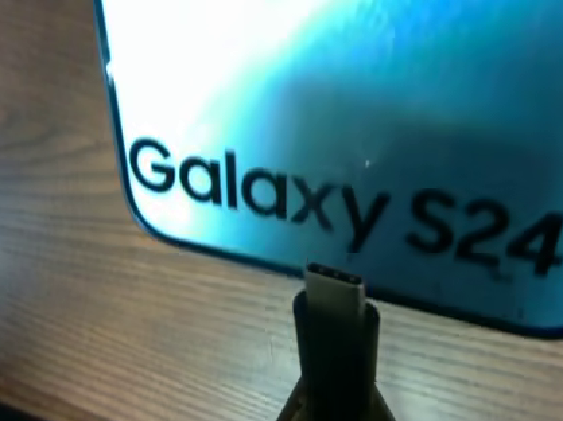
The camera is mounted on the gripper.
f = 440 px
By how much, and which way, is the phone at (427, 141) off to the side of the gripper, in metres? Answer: 0.010 m to the right
